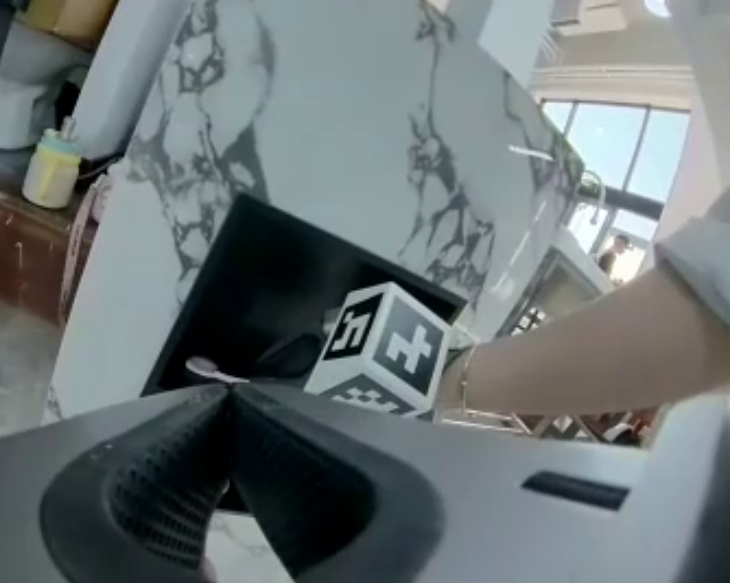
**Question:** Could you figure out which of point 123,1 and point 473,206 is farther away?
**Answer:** point 123,1

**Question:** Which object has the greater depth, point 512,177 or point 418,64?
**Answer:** point 512,177

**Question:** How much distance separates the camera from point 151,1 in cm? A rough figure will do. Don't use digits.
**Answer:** fifty centimetres

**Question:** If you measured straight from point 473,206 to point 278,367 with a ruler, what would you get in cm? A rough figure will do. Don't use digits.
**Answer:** twenty-four centimetres

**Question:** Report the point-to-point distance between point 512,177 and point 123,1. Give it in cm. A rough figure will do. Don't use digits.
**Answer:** ninety-three centimetres

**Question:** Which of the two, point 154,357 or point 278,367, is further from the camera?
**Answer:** point 278,367

